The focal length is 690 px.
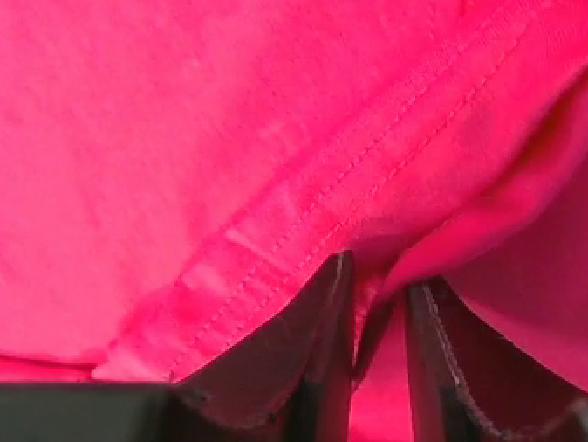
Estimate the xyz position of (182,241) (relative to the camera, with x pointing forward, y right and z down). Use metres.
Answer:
(0.184, -0.028, 0.005)

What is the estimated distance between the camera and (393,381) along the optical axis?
16.8 centimetres

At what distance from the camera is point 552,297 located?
0.453 ft

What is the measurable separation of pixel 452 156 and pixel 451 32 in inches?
0.91

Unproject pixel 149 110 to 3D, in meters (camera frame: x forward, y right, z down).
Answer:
(0.167, -0.034, -0.026)

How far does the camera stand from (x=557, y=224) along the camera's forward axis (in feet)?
0.427

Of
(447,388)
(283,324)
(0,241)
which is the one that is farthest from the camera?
(0,241)

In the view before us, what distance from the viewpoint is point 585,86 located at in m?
0.111

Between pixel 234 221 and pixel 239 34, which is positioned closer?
pixel 239 34

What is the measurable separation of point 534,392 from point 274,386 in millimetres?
30

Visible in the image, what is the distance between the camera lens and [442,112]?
0.415 ft

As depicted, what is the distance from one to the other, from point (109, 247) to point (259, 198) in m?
0.056

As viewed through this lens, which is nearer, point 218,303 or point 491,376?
point 491,376

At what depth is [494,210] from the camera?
0.418ft

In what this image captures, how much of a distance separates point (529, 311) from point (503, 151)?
0.039m

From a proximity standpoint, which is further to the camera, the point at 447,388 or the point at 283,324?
the point at 283,324

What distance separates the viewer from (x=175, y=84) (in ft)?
0.524

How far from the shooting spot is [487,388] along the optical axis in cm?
7.8

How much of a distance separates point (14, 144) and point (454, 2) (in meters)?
0.130

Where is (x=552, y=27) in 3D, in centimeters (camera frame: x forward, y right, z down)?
(11.0, 4.3, -3.3)

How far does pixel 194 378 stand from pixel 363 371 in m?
0.084

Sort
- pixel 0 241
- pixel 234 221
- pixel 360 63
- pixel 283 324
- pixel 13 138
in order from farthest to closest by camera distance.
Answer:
pixel 0 241 > pixel 13 138 > pixel 234 221 > pixel 360 63 > pixel 283 324

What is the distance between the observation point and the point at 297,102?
146 mm
